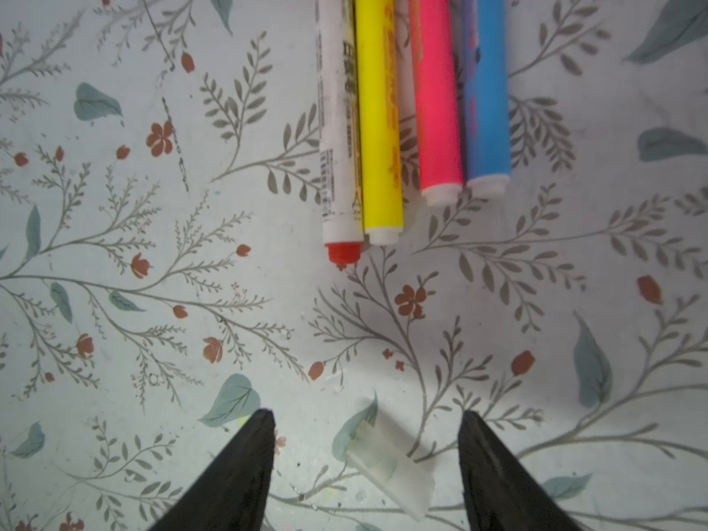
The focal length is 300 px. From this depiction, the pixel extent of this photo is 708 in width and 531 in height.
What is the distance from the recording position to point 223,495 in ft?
0.214

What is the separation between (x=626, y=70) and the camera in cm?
10.1

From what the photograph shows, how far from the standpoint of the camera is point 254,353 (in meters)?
0.141

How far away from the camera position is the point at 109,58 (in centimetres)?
15.6

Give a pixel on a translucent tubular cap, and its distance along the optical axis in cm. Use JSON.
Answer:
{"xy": [386, 463], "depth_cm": 12.7}

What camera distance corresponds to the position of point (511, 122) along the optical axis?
111 mm

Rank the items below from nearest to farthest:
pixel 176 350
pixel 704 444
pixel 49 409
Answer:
pixel 704 444 → pixel 176 350 → pixel 49 409

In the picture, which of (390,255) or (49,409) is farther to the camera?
(49,409)

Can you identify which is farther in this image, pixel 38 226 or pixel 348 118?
pixel 38 226

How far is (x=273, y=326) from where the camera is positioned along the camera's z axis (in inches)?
5.44

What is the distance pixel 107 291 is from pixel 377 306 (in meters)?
0.142

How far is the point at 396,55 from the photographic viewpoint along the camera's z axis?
0.395ft

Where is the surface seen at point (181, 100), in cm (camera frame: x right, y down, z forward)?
(-8.4, -7.5, 14.6)

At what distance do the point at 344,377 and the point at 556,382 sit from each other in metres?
0.084

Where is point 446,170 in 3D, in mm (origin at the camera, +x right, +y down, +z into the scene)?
(33, -32, 104)

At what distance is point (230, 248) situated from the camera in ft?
0.467

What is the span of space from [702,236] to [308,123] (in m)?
0.154

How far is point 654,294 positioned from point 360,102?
4.97 inches
